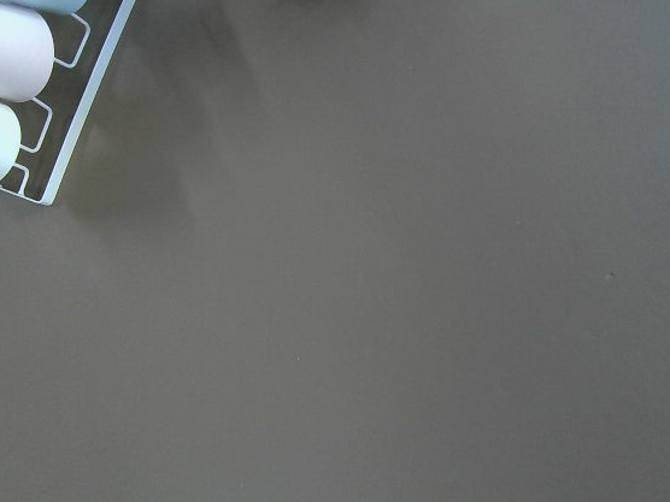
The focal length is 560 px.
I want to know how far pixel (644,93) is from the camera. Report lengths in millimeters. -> 446 millimeters
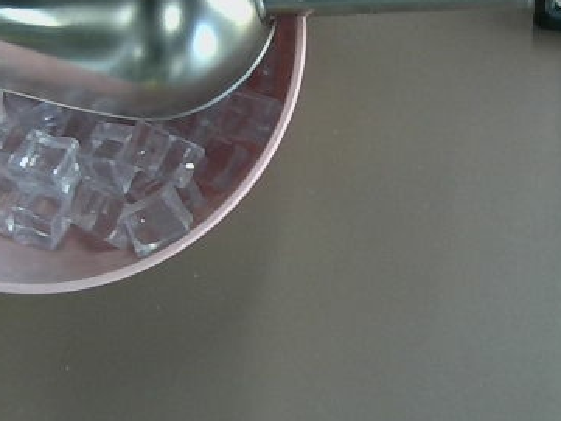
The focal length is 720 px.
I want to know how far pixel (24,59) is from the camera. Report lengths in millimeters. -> 279 millimeters
